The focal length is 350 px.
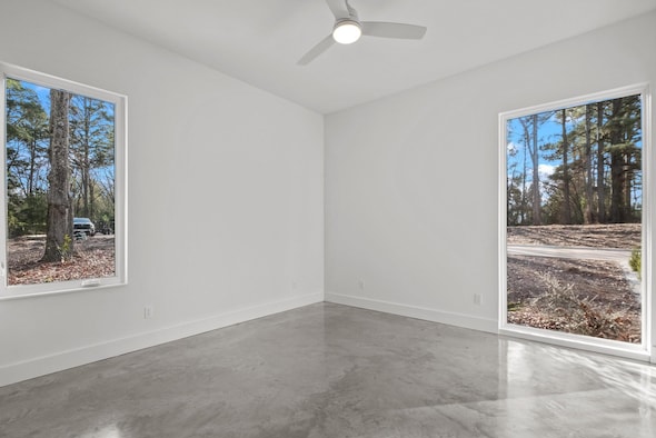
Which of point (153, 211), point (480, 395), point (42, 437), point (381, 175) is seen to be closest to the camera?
point (42, 437)

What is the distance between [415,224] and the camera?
469 cm

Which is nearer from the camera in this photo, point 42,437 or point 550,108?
point 42,437

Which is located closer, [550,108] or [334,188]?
[550,108]

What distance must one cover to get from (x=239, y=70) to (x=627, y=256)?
14.8ft

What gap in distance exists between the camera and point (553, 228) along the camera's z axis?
12.4ft

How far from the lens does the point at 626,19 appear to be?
3.24 m

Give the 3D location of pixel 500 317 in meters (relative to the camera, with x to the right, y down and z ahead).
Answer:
(1.95, 1.11, 3.97)

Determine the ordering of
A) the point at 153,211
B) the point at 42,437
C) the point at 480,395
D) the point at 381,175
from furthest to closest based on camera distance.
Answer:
the point at 381,175, the point at 153,211, the point at 480,395, the point at 42,437

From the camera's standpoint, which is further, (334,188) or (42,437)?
(334,188)

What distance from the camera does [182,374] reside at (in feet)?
9.31

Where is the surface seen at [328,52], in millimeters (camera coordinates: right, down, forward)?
(3, -1776, 3711)

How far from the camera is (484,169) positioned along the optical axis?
4103 mm

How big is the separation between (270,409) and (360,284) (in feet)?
10.0

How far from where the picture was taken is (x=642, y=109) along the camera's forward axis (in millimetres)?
3265

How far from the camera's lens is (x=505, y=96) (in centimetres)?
397

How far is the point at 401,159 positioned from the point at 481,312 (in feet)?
7.22

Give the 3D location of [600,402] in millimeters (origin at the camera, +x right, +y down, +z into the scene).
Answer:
(1870, 1262, 2423)

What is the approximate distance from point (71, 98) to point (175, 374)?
258cm

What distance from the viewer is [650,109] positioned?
314 cm

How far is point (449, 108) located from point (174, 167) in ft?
11.0

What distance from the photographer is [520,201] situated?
3992 millimetres

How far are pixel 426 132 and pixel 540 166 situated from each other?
4.53 ft
